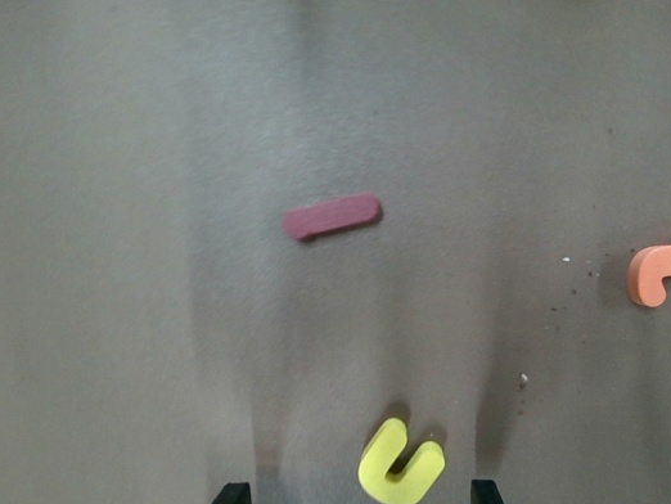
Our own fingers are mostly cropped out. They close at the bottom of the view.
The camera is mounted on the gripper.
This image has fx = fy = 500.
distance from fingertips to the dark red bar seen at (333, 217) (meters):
0.093
